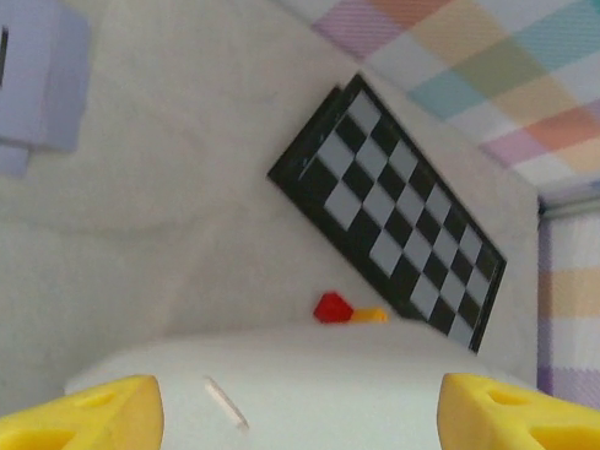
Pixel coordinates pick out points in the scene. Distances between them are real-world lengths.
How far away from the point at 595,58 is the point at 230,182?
47.0 cm

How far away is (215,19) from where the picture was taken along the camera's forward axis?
0.523m

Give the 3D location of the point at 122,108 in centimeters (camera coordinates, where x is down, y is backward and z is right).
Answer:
(-10.8, -44.1, -16.5)

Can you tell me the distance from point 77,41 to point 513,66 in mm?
515

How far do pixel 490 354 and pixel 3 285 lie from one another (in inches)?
24.82

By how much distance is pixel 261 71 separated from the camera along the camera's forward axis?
1.801 ft

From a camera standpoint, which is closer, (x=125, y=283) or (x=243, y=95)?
(x=125, y=283)

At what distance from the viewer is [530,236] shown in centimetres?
84.4

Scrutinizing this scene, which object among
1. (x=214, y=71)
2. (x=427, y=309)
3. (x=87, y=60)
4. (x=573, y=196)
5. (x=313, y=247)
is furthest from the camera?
(x=573, y=196)

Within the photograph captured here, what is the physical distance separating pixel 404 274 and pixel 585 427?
50.7 centimetres

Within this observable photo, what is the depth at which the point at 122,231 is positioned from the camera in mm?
422

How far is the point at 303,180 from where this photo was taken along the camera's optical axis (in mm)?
504

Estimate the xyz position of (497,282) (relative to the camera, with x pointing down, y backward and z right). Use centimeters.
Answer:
(8.2, -68.4, 28.0)

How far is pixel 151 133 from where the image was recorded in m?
0.455

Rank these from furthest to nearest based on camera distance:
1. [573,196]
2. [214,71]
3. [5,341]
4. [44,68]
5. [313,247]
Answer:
[573,196] > [313,247] > [214,71] > [44,68] > [5,341]

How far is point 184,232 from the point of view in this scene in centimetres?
45.7

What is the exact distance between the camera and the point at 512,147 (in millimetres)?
783

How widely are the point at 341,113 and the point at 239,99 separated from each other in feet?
0.390

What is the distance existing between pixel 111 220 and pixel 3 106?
0.398 feet

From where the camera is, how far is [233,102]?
1.697ft

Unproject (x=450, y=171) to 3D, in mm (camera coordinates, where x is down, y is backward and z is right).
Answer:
(-82, -735, 230)

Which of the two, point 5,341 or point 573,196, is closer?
point 5,341

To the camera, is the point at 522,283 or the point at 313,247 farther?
the point at 522,283
